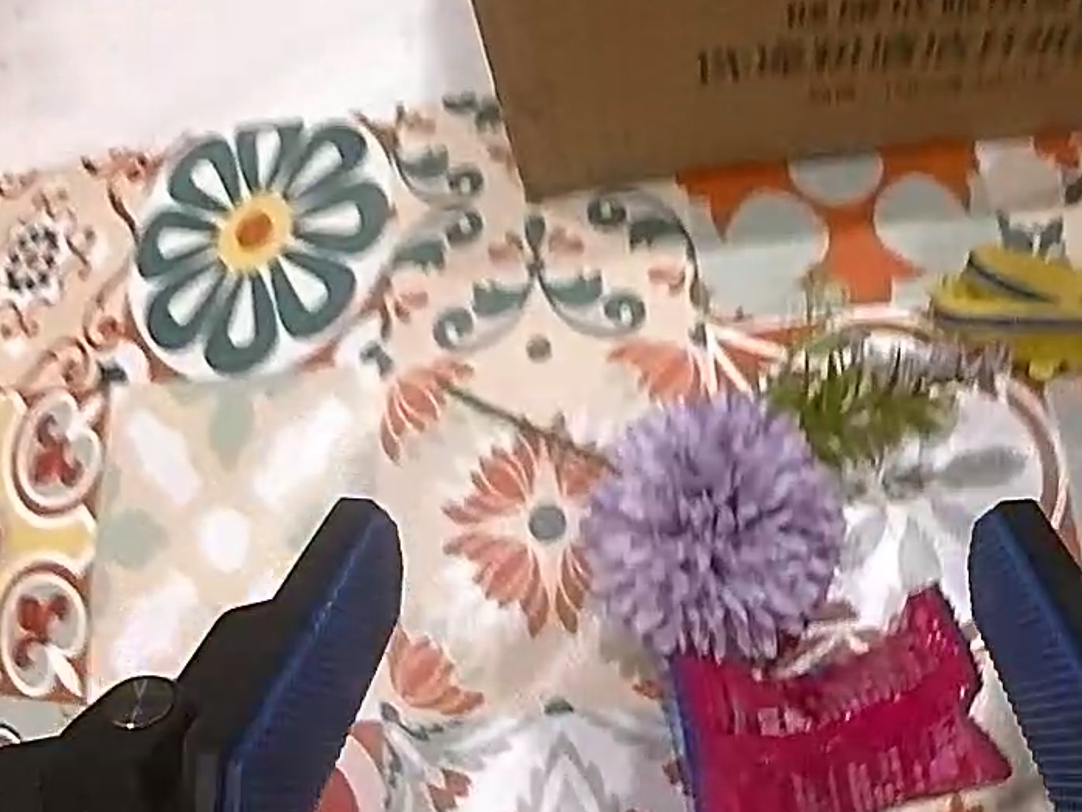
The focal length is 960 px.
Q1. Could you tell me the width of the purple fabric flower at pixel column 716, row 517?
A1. 5.3 centimetres.

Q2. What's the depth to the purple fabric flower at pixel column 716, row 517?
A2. 18.4 centimetres.

